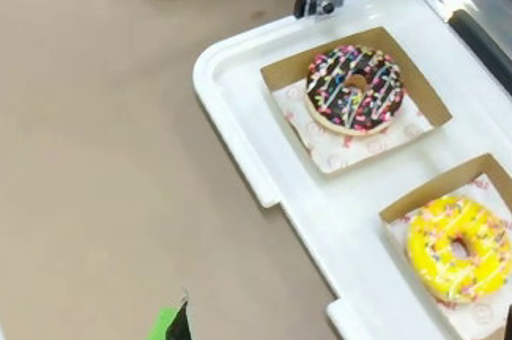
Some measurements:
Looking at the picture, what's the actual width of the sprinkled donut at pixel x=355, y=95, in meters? About 0.091 m, judging by the image.
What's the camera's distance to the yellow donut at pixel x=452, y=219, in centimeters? Maybe 46.7 cm.
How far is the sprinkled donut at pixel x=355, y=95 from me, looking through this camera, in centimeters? It's 52.4 cm away.
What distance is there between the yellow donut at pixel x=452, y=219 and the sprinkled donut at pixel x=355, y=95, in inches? ~5.8 in
